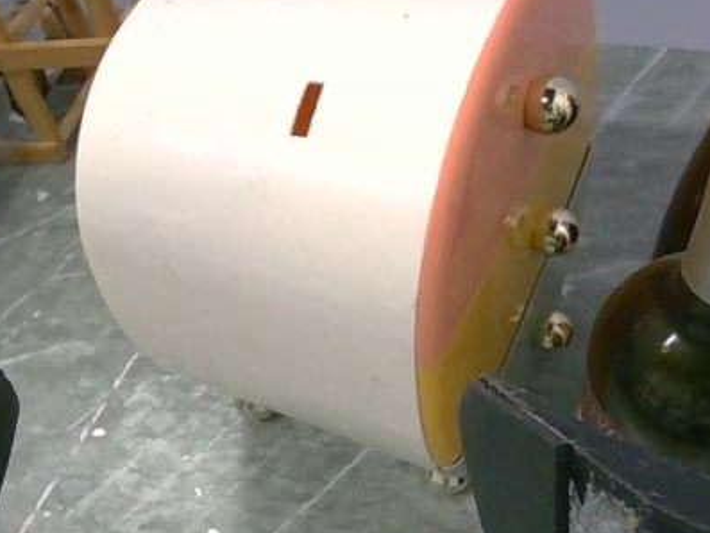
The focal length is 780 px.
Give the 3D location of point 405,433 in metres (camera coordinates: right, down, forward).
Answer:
(0.019, 0.068, 0.319)

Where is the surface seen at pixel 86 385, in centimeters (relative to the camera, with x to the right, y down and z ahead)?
(-18.7, 8.3, 51.9)

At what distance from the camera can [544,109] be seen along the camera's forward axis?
306 mm

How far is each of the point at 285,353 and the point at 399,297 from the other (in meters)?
0.070

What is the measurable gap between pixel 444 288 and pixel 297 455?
0.748 feet

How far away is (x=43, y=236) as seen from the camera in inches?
24.47

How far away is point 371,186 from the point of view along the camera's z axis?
27.0 centimetres

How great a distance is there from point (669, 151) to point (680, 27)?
125 mm

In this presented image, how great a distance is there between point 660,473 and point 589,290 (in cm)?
42.6

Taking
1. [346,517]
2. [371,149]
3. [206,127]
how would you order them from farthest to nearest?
[346,517]
[206,127]
[371,149]

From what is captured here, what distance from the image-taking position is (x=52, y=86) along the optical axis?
74.3 centimetres

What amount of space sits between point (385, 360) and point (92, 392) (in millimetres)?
300

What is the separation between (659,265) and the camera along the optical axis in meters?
0.261

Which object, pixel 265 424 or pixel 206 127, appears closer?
pixel 206 127

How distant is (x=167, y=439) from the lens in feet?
1.586

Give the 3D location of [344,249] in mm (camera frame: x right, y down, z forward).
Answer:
(-5, -6, 277)

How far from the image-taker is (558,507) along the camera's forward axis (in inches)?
4.06

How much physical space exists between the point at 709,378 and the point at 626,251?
0.292m

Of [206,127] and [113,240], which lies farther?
[113,240]

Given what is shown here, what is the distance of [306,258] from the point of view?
28.5cm

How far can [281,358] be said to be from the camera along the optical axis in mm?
322

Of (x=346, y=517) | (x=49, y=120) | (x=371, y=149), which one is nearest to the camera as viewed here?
(x=371, y=149)
